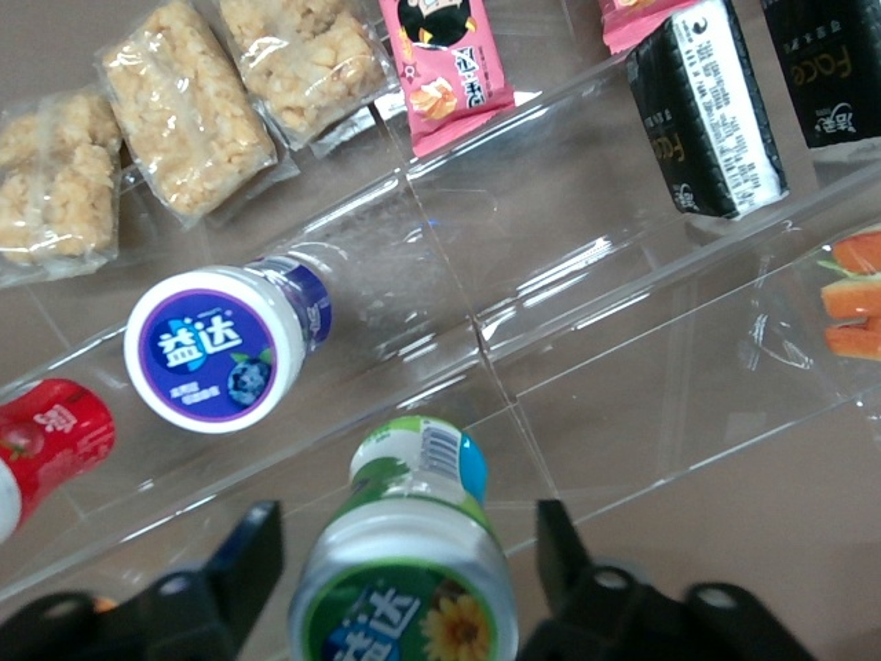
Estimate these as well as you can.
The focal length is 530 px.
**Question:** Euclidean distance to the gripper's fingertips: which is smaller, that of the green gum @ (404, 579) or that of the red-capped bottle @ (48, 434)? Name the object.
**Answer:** The green gum

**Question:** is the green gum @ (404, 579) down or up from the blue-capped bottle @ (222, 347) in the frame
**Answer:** Down

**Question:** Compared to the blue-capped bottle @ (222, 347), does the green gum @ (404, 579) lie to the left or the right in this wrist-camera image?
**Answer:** Right

